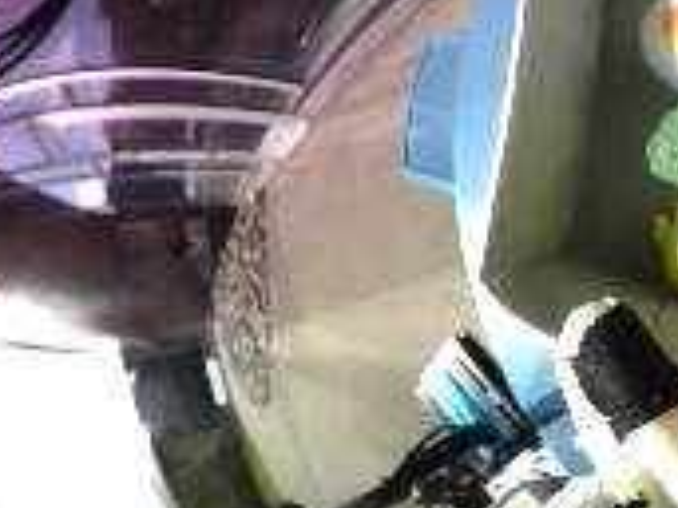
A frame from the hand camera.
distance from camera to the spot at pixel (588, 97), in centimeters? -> About 18.1 cm
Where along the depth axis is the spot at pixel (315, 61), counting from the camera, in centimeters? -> About 198.4 cm
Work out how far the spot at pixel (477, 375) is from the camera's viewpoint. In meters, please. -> About 0.425 m
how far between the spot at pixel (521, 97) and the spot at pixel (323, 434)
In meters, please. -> About 3.964 m
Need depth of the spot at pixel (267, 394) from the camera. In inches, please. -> About 220.0 in
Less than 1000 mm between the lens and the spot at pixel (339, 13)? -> No
